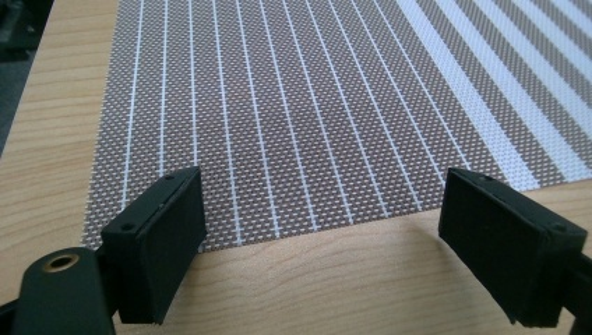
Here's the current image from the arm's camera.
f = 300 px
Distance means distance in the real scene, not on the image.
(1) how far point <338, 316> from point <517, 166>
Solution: The 3D distance between point <338, 316> and point <517, 166> comes to 9.0 cm.
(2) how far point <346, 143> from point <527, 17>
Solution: The 3D distance between point <346, 143> and point <527, 17> comes to 13.8 cm.
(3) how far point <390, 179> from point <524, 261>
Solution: The 3D distance between point <390, 179> and point <524, 261> comes to 5.5 cm.
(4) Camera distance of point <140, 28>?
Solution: Point <140, 28> appears at a camera distance of 15.3 cm.
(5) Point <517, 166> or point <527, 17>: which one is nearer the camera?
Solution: Between point <517, 166> and point <527, 17>, the one that comes first in depth is point <517, 166>.
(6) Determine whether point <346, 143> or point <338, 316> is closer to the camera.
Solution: Weighing point <346, 143> against point <338, 316> for camera distance, the nearer is point <338, 316>.
